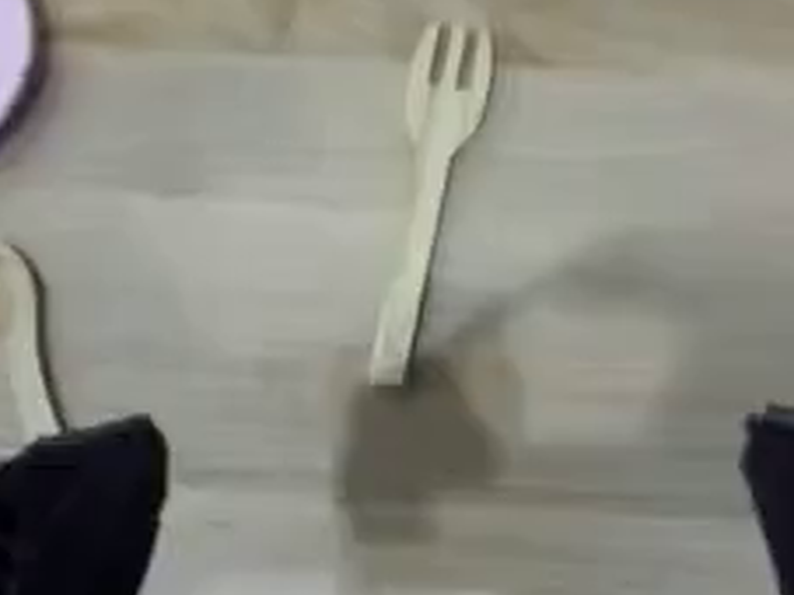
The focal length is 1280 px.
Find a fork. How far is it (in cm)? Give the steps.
Pixel: (449, 78)
Opposite edges: (389, 385), (461, 25)
Size in the image = sqrt((461 - 389)^2 + (385 - 25)^2) = 367 px
Real size: about 11.4 cm
Distance = focal length * real size / size in the image = 1280 * 11.4 / 367 = 39.8 cm
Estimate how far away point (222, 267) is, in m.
0.401
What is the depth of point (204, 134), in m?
0.402
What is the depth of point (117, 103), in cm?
40.3
